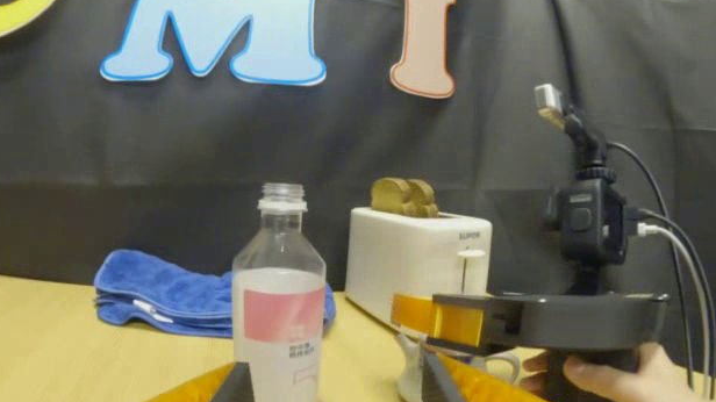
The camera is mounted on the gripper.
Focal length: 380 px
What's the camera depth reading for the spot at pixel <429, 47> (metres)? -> ~0.662 m
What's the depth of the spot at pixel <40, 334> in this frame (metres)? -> ~0.302 m
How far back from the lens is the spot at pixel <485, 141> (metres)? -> ~0.700 m
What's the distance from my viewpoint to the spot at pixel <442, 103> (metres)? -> ~0.670 m
